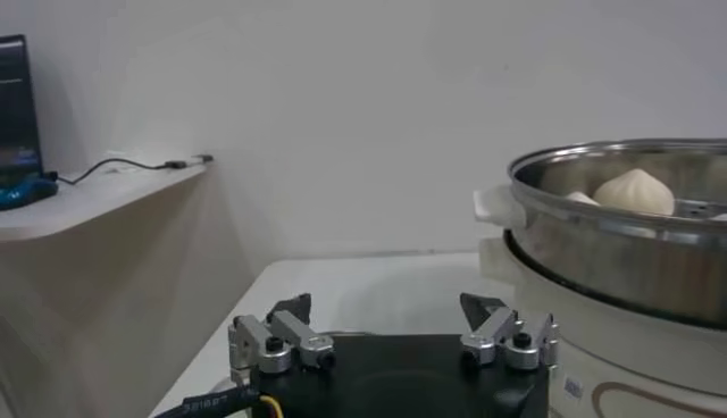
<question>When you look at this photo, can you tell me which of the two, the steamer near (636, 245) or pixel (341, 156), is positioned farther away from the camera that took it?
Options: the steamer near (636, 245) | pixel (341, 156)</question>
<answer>pixel (341, 156)</answer>
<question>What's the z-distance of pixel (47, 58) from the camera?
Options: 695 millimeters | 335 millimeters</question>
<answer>695 millimeters</answer>
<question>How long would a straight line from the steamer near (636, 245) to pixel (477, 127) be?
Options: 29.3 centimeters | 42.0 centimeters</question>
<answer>42.0 centimeters</answer>
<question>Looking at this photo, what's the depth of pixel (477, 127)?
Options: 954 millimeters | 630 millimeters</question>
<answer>630 millimeters</answer>
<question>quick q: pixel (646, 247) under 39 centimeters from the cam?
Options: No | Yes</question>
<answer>Yes</answer>
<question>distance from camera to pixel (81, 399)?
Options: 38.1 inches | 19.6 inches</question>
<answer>38.1 inches</answer>
